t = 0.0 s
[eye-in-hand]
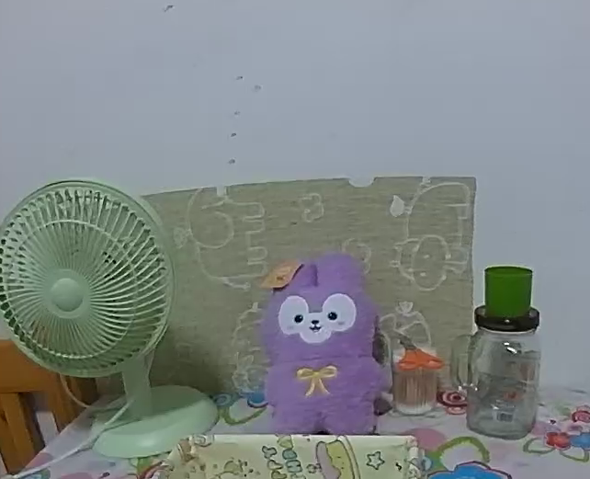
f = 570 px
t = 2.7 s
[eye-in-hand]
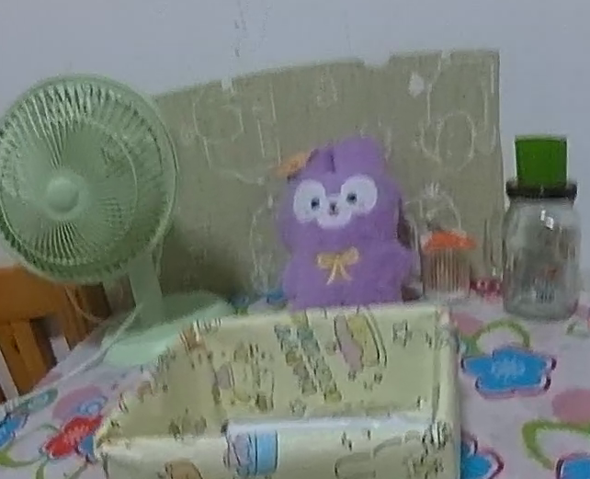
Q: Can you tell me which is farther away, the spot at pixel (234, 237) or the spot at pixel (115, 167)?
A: spot at pixel (234, 237)
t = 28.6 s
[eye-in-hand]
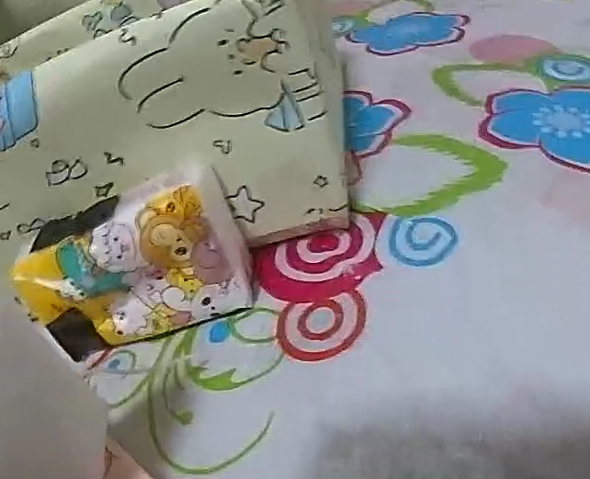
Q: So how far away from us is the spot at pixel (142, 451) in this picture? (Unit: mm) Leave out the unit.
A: 160
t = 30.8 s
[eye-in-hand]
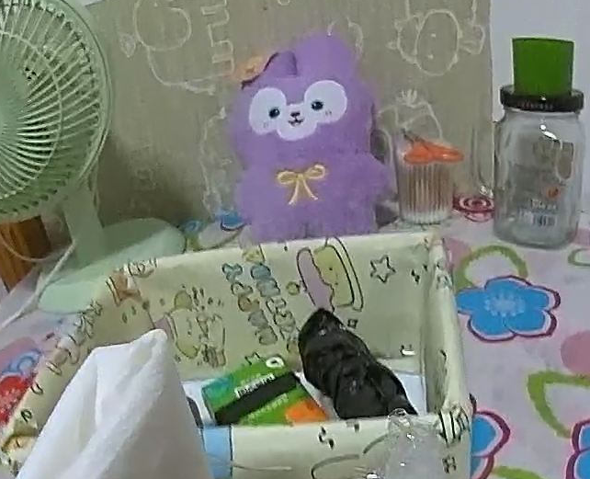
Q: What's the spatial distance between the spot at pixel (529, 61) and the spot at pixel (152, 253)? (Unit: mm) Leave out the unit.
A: 393
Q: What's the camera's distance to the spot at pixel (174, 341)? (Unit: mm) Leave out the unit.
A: 354
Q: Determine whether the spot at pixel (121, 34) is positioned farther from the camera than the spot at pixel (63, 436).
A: yes
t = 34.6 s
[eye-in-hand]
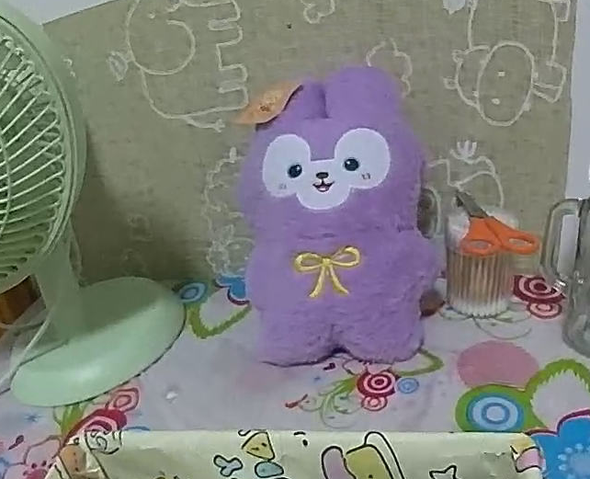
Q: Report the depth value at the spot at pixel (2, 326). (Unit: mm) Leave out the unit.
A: 579
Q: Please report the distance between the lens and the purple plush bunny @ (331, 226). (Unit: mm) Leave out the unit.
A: 382
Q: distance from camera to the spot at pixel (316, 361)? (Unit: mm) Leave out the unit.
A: 408
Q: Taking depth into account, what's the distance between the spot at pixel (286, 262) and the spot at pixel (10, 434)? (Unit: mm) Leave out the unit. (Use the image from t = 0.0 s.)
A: 564
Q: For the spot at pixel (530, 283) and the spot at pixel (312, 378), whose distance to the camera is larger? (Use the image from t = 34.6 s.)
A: spot at pixel (530, 283)
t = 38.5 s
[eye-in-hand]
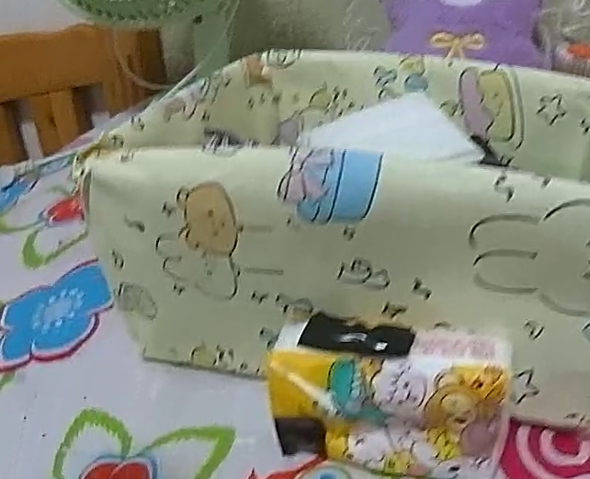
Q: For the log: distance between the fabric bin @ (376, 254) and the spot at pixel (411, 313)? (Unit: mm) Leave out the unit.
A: 24
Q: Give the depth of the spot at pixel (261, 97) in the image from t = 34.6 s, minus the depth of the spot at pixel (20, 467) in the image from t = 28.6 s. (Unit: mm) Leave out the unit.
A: 353
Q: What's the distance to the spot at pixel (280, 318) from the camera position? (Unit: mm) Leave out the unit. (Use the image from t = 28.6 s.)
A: 185
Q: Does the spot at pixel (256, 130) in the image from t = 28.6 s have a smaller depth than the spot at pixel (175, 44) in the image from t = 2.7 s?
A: yes
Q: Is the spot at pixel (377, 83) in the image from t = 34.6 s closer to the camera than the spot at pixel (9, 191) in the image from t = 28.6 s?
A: no
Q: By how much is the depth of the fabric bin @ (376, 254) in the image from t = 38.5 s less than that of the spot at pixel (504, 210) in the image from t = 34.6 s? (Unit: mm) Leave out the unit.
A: 302
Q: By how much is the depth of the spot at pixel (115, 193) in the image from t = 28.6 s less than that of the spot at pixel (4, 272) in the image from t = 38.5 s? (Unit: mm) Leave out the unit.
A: 154
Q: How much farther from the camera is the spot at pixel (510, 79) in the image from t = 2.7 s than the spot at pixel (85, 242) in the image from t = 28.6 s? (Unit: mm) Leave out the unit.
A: 441
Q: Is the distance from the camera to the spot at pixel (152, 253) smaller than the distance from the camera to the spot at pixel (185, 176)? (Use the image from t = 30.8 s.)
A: yes
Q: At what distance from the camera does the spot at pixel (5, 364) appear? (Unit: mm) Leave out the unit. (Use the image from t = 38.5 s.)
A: 261
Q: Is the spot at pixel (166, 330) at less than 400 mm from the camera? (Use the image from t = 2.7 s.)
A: no
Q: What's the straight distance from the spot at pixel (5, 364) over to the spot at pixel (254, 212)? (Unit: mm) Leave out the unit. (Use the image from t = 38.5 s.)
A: 177
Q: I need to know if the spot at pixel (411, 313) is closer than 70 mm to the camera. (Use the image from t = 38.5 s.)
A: no
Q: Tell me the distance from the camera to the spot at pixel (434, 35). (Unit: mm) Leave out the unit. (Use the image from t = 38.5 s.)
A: 449
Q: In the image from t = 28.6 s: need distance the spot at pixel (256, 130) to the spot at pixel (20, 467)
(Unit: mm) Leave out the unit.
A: 121
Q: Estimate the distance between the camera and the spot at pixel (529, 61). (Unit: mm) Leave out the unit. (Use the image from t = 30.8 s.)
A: 426
